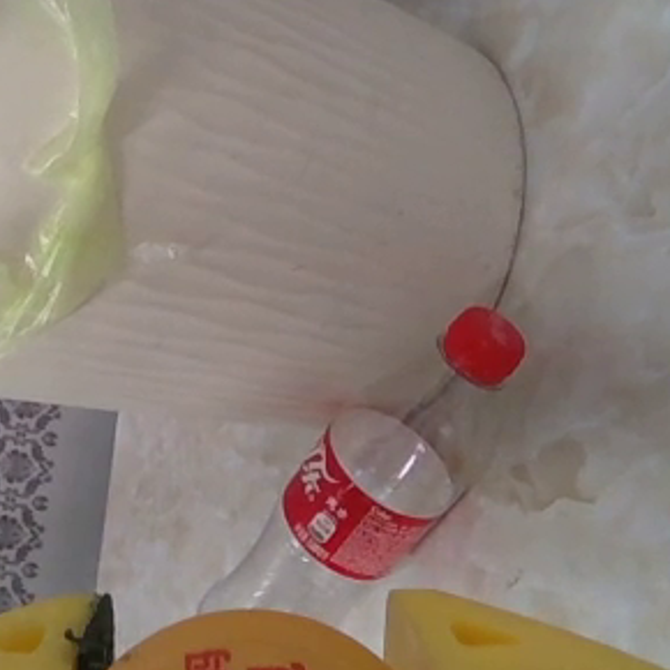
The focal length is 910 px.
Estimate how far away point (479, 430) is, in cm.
40.1
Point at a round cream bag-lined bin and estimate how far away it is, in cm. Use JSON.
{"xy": [317, 158], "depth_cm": 34.9}
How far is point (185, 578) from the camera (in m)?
0.63
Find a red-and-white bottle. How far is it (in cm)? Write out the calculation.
Position in the image: (377, 481)
Endpoints: (323, 436), (426, 532)
Apparent span = √((426 − 323)² + (532 − 436)²) = 141 px
Physical span ≈ 5.9 cm
Depth = focal length × physical span ÷ apparent span = 910 × 5.9 ÷ 141 = 38.1 cm
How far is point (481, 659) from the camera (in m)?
0.07
